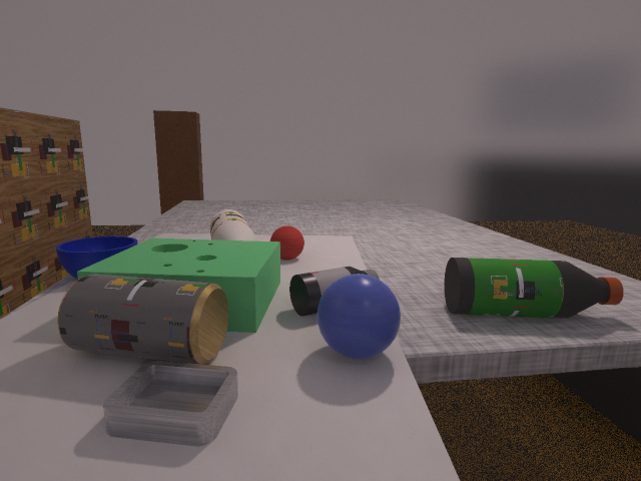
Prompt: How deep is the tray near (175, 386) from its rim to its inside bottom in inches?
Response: 0.5

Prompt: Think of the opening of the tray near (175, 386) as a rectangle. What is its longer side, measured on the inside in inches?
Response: 2.4

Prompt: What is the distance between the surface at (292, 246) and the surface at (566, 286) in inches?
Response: 14.4

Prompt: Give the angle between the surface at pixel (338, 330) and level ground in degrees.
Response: 90

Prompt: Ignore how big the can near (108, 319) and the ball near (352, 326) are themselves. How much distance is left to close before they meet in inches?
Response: 3.2

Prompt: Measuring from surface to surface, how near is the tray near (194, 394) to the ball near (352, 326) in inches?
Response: 3.0

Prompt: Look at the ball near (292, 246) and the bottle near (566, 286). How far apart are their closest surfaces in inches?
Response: 9.5

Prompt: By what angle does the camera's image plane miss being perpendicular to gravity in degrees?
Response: 77

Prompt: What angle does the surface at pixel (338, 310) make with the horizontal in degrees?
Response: 64

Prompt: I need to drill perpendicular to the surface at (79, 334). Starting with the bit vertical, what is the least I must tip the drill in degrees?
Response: 83

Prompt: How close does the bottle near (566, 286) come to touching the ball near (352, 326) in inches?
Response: 3.7

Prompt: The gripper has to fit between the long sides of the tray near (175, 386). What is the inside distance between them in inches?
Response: 1.8

